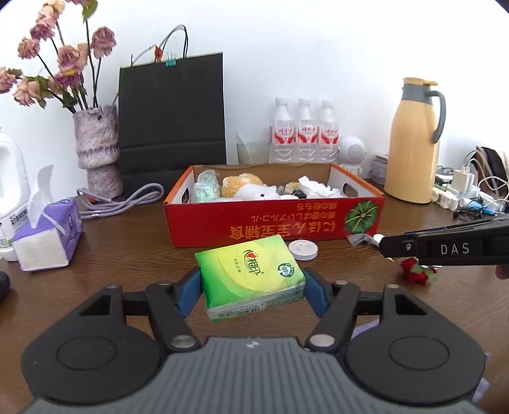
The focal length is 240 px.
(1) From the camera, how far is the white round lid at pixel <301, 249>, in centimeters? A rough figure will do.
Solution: 31 centimeters
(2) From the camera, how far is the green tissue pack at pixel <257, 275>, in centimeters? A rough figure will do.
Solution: 14 centimeters
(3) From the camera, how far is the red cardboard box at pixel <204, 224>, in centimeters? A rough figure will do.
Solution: 32 centimeters
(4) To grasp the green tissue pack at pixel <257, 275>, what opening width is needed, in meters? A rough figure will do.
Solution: 0.06 meters
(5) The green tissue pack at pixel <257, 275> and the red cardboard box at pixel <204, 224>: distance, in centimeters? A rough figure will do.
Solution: 19 centimeters
